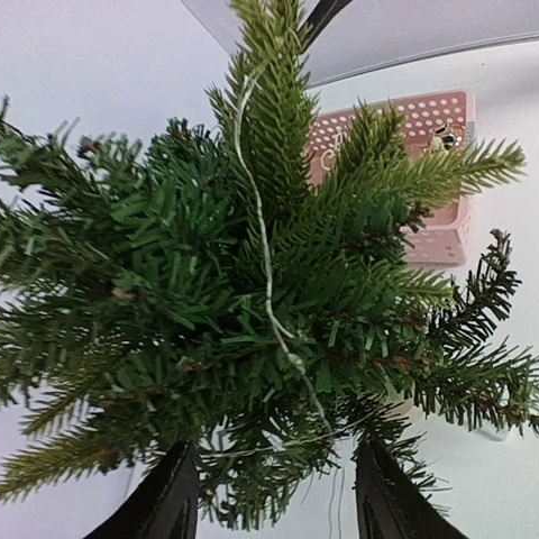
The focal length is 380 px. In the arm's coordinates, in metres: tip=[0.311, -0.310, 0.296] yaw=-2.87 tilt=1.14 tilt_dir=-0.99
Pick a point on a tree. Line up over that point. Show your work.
Tree: pixel (125, 274)
Where the gripper would land: (453, 471)
Offset right in the image ≈ -0.035 m
Offset up in the image ≈ 0.052 m
Image right, in the arm's axes = (cos(yaw), sin(yaw)) = (cos(-2.87), sin(-2.87)) = (-0.963, -0.268)
Image up, in the arm's axes = (-sin(yaw), cos(yaw)) = (0.268, -0.963)
Move = offset right × image right + offset up × image up = -0.035 × (-0.963, -0.268) + 0.052 × (0.268, -0.963) = (0.048, -0.041) m
New position = tip + move = (0.311, -0.310) + (0.048, -0.041) = (0.359, -0.351) m
Length of the move = √(0.048² + (-0.041)²) = 0.063 m
Lined up before moving (within 0.02 m)? 0.063 ≥ 0.02, so no
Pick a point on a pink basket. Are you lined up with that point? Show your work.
Pink basket: pixel (439, 244)
Where the gripper would land: (453, 471)
Offset right in the image ≈ 0.034 m (measured in the arm's xy plane; from this camera angle, the point appears left of the landing spot)
Offset up in the image ≈ 0.215 m
Image right, in the arm's axes = (cos(yaw), sin(yaw)) = (cos(-2.87), sin(-2.87)) = (-0.963, -0.268)
Image up, in the arm's axes = (-sin(yaw), cos(yaw)) = (0.268, -0.963)
Move = offset right × image right + offset up × image up = 0.034 × (-0.963, -0.268) + 0.215 × (0.268, -0.963) = (0.025, -0.216) m
New position = tip + move = (0.311, -0.310) + (0.025, -0.216) = (0.336, -0.526) m
Length of the move = √(0.025² + (-0.216)²) = 0.217 m
Lined up (within 0.02 m)? 0.217 ≥ 0.02, so no
